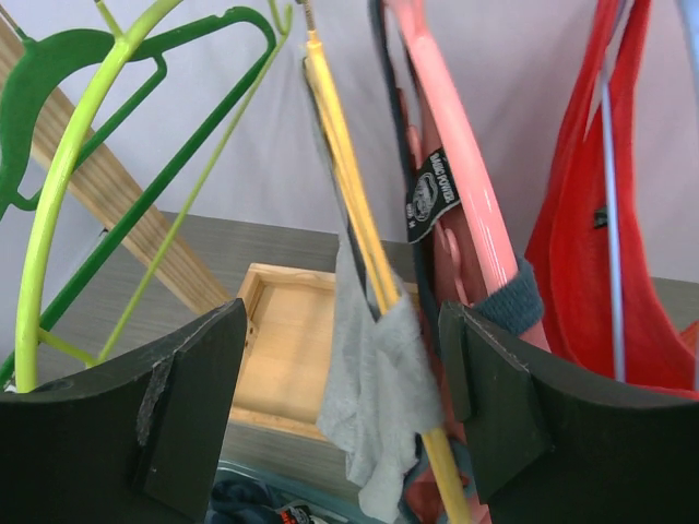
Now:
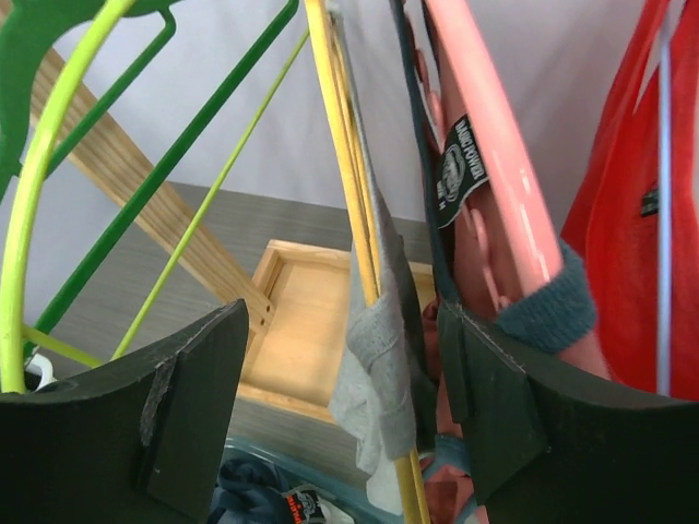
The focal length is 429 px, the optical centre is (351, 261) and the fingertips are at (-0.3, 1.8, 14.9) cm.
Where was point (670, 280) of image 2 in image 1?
[620, 282]
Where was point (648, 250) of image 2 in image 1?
[602, 258]
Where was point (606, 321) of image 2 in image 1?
[570, 320]
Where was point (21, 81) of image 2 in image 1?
[25, 118]
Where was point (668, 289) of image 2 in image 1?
[619, 290]
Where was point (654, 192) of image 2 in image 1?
[604, 208]
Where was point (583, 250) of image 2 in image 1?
[546, 260]
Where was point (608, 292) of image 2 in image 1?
[571, 296]
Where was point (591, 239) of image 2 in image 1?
[554, 250]
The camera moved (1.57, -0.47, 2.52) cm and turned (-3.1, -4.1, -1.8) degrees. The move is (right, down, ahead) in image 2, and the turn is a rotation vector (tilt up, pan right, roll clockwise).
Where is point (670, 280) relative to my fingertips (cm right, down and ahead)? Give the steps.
Same point in image 1: (620, 282)
Lens distortion: small
With the camera's turn undone = (620, 282) rotated by (3.1, 4.1, 1.8) degrees = (664, 269)
Shift in y = 269 − 280 = -11 px
Pixels from centre = 269 − 261 = 8 px
Depth = (focal length × move down − pixels from centre × move ahead) / shift = (429 × (-0.47) − 8 × 2.52) / (-11) = (-201.63 − 20.16) / (-11) = -221.79 / (-11) = 20.2 cm
Right of the camera ≈ 15.2 cm
Down from the camera ≈ 0.9 cm
From the fingertips = (right, down, depth) − fingertips = (15.2, 0.9, 20.2) − (-0.3, 1.8, 14.9) = (15.5, -0.9, 5.3) cm
Between the fingers? no
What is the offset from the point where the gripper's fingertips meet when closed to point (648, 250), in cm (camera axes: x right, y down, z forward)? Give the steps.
Same point in image 1: (602, 258)
Lens distortion: small
With the camera's turn undone = (602, 258) rotated by (3.1, 4.1, 1.8) degrees = (646, 243)
Shift in y = 243 − 250 = -7 px, too small to triangulate
Depth ≈ 23.7 cm
Right of the camera ≈ 16.6 cm
Down from the camera ≈ -0.6 cm
From the fingertips = (right, down, depth) − fingertips = (16.6, -0.6, 23.7) − (-0.3, 1.8, 14.9) = (16.9, -2.4, 8.8) cm
Between the fingers? no
